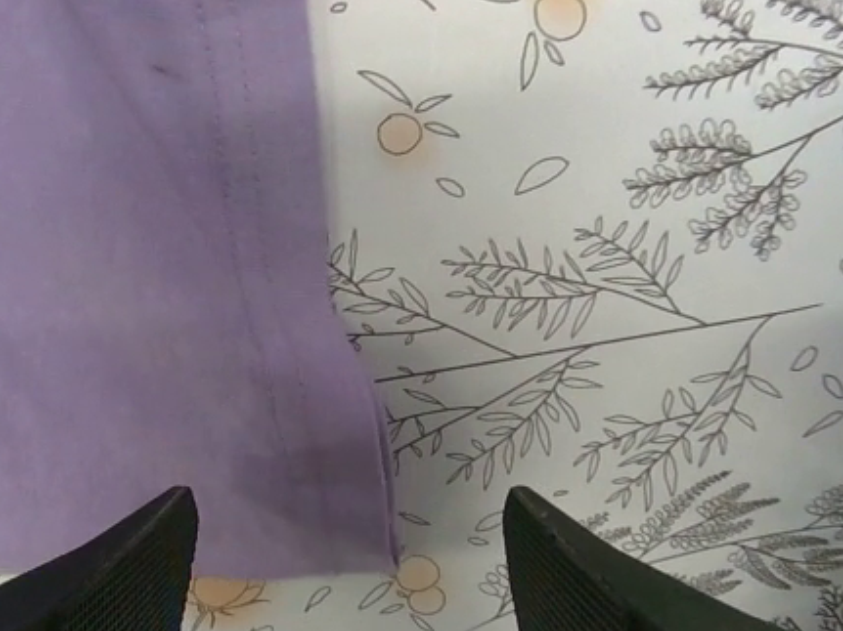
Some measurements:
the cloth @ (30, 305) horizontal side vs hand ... Left
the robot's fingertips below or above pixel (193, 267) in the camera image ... Below
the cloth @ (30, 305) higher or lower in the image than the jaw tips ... Higher
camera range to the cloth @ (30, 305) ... 6 in
